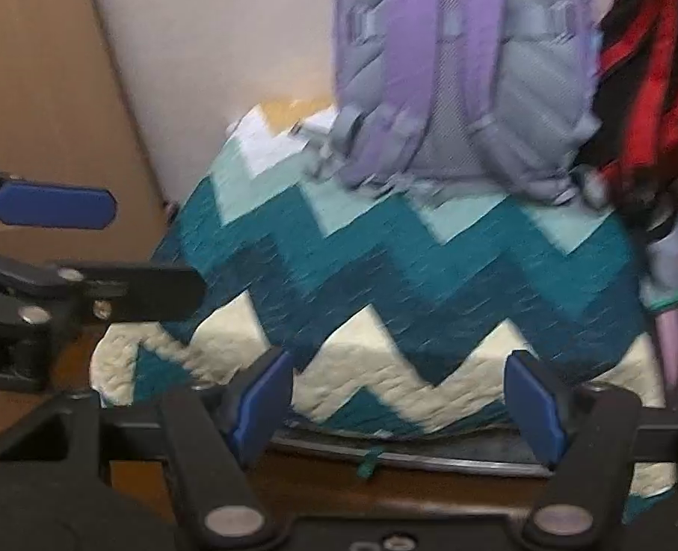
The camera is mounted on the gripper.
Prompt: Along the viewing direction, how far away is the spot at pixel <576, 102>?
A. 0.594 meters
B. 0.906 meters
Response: A

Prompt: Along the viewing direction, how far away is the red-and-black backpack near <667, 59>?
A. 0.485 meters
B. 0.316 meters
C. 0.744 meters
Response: A

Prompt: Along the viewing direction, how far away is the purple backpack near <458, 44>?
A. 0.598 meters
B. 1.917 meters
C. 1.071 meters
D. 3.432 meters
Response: A

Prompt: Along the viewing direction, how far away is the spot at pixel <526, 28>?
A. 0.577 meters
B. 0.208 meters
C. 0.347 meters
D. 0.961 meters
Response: A

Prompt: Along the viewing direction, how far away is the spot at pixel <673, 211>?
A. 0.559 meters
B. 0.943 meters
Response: A

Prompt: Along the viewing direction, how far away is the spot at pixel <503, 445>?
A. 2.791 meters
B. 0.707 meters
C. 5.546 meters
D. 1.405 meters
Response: B

